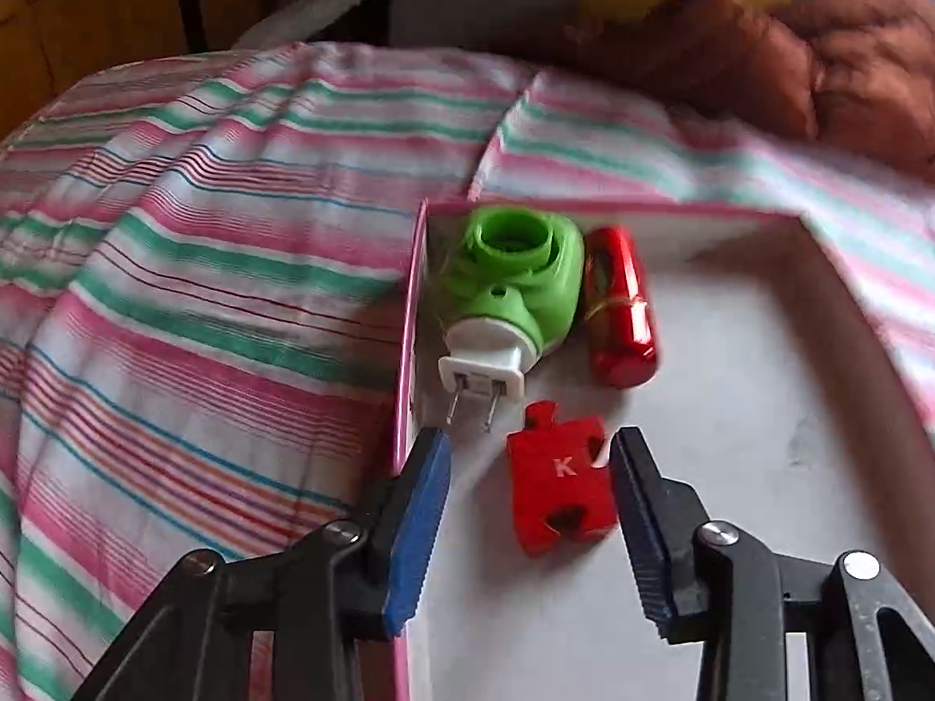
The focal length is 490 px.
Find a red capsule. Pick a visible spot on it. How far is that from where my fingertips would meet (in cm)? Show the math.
Where the fingertips would meet: pixel (528, 435), depth ≈ 13.1 cm
Red capsule: pixel (617, 314), depth ≈ 17.1 cm
Forward = object depth - fingertip depth = 17.1 - 13.1 = 4.0 cm
Right of the fingertips ≈ 3.1 cm
Down from the fingertips ≈ -3.3 cm
Total distance = √(forward² + right² + down²) = √(4.0² + 3.1² + (-3.3)²) = 6.0 cm
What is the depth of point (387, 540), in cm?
7.3
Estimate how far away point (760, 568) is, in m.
0.06
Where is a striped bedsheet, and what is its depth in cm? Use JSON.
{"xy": [151, 310], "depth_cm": 19.0}
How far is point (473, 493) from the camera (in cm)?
14.8
